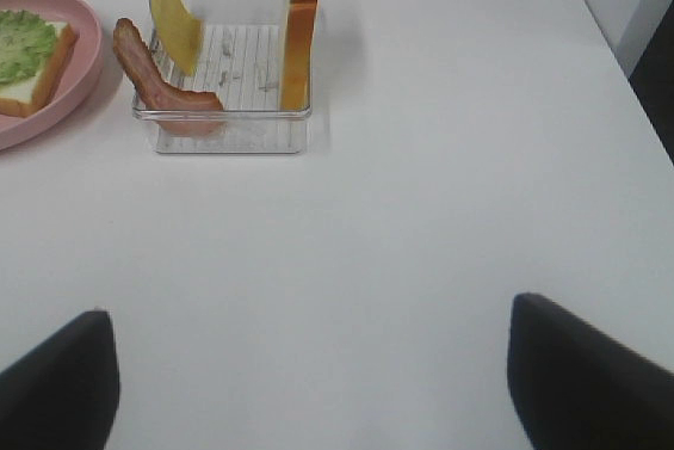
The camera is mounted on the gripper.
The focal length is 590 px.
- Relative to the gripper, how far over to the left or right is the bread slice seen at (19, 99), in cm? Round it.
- Laterally, the bread slice seen at (19, 99) lies away from the gripper tips by 22 centimetres left.
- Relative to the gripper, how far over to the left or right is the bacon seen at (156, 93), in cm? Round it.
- Laterally, the bacon seen at (156, 93) lies away from the gripper tips by 10 centimetres left.
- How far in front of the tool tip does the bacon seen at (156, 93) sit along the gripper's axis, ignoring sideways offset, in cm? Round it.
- The axial distance from the jaws to the bacon seen at (156, 93) is 35 centimetres.
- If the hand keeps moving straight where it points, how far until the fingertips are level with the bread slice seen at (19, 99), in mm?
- Depth-wise, along the approach, the bread slice seen at (19, 99) lies in front of the fingers by 380 millimetres.
